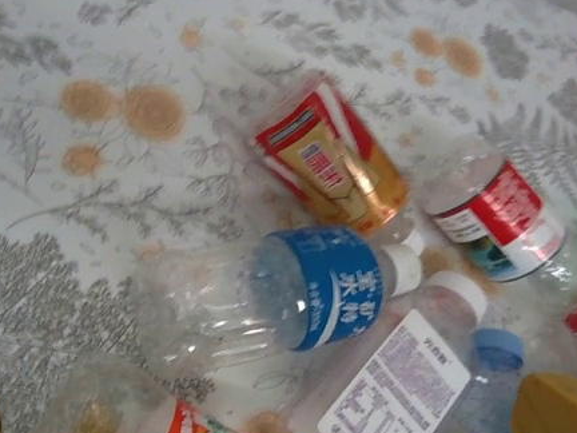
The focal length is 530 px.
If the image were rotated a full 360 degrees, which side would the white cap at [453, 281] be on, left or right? Right.
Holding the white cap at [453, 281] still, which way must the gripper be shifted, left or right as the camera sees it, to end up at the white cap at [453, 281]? Right.
